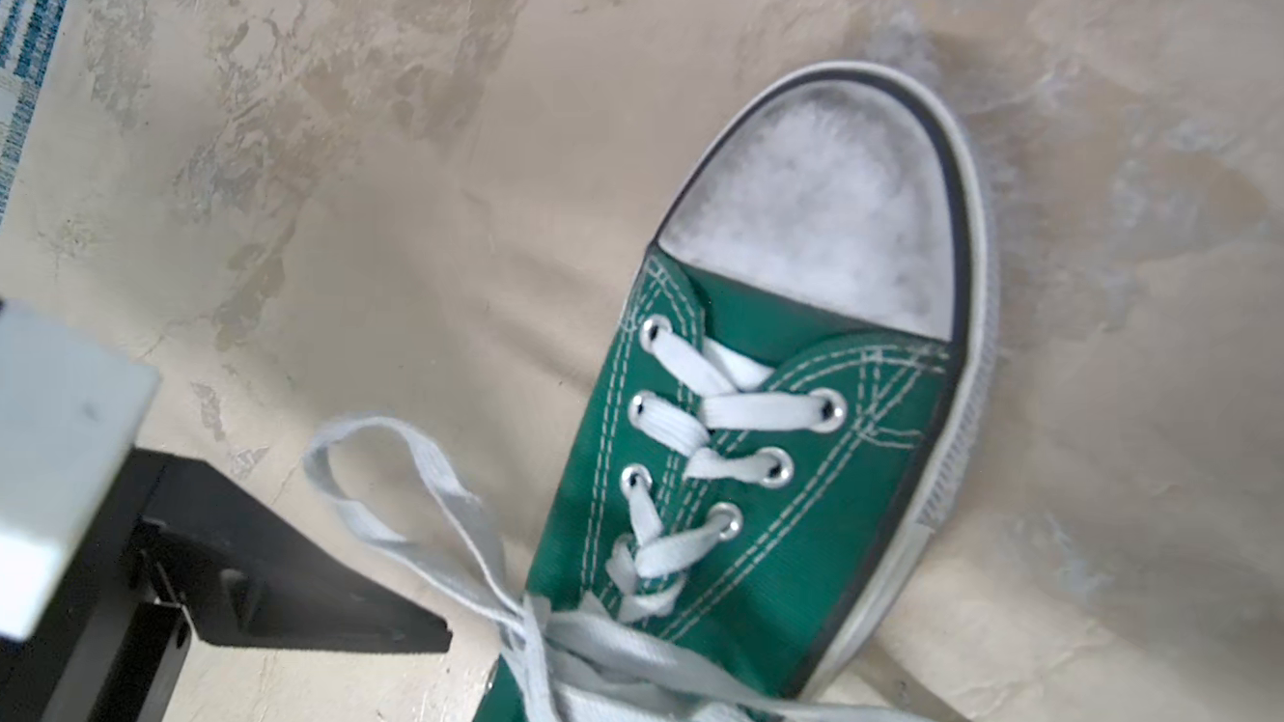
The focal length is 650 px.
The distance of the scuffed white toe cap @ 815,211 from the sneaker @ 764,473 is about 5.7 cm.
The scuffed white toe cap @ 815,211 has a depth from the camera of 14.7 cm.
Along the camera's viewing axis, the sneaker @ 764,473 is 15.2 cm out.
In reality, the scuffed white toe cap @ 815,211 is 5.7 cm wide.
